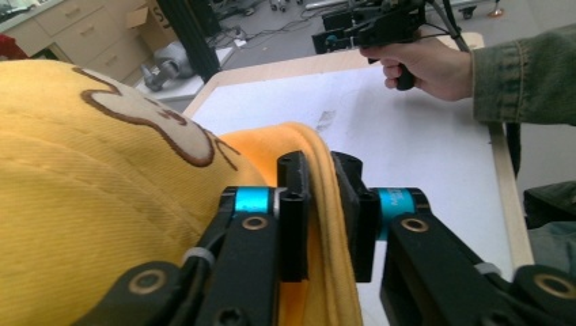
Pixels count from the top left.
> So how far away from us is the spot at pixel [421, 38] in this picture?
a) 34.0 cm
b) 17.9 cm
a)
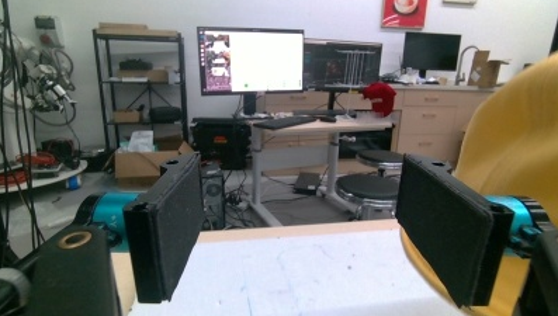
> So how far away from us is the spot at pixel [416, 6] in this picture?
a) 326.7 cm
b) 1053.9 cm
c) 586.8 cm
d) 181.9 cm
a)
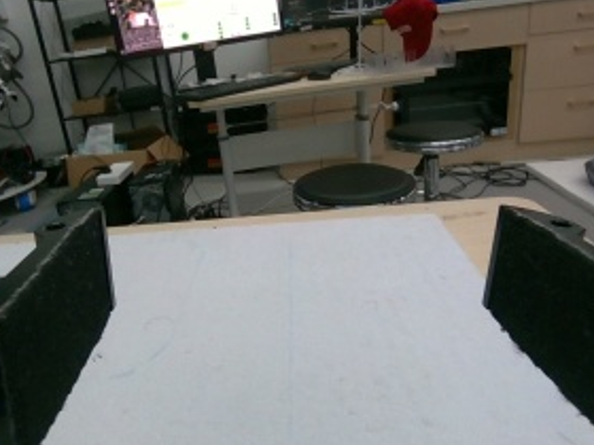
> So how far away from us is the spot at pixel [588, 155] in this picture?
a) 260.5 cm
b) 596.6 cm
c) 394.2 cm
a)
